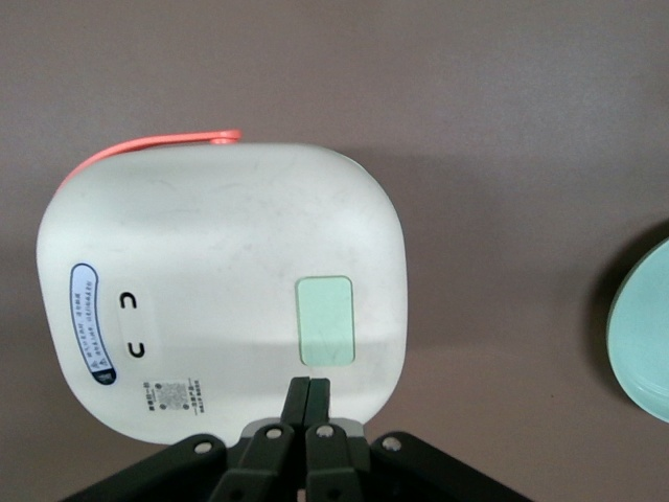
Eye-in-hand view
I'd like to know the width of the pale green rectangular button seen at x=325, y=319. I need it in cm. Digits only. 2.6
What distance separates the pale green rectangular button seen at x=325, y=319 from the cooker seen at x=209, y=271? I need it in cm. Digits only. 5.7
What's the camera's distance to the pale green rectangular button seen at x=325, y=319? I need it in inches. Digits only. 7.4
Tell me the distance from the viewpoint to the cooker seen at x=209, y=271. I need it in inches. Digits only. 7.2
